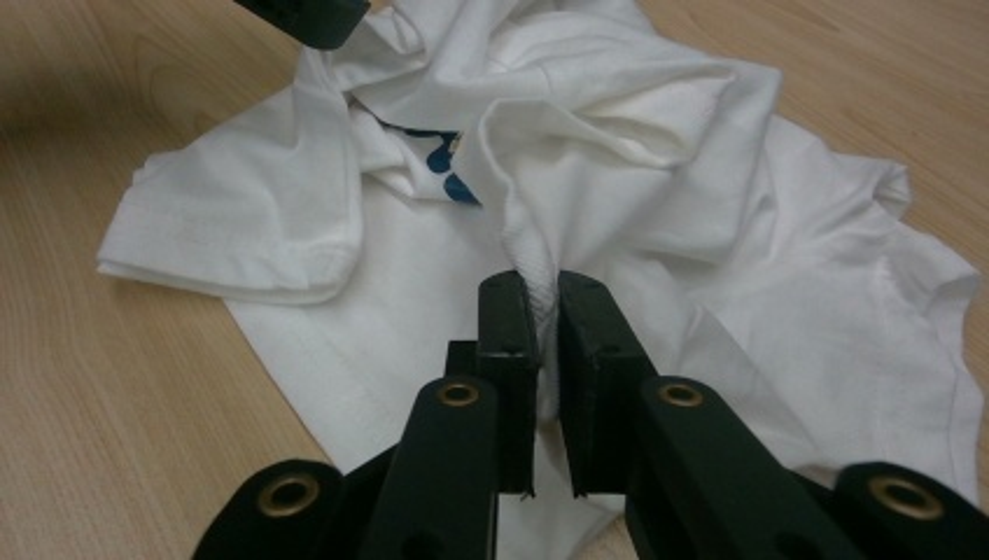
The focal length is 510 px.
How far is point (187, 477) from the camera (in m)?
0.143
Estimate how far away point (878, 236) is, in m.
0.177
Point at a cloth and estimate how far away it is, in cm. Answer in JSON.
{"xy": [509, 134], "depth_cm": 14.0}
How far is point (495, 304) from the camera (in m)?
0.093
